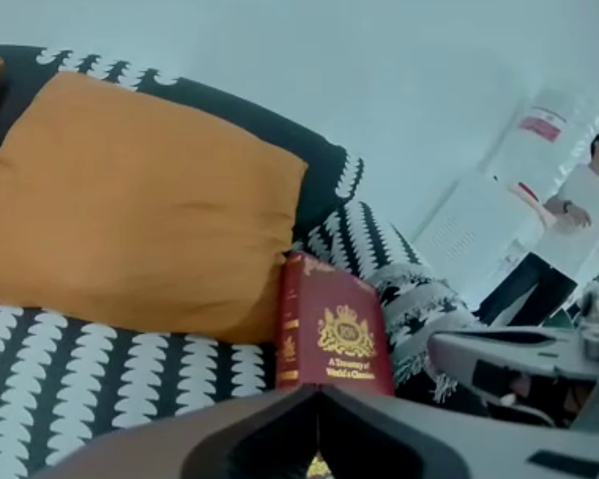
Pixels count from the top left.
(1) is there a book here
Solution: Yes
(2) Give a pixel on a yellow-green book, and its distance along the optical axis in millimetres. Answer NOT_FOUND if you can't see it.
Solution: NOT_FOUND
